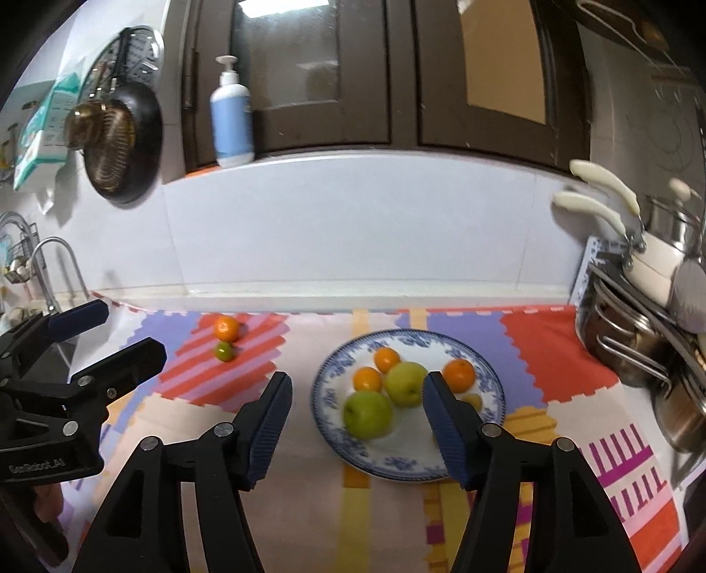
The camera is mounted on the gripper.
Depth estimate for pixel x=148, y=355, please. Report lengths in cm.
10.2 cm.
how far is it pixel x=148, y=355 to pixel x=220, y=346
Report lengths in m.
0.256 m.
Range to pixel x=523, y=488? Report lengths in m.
0.178 m.
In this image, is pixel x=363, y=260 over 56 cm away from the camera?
No.
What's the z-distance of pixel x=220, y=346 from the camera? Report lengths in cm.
34.1 cm.
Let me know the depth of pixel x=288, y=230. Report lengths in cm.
37.6 cm.
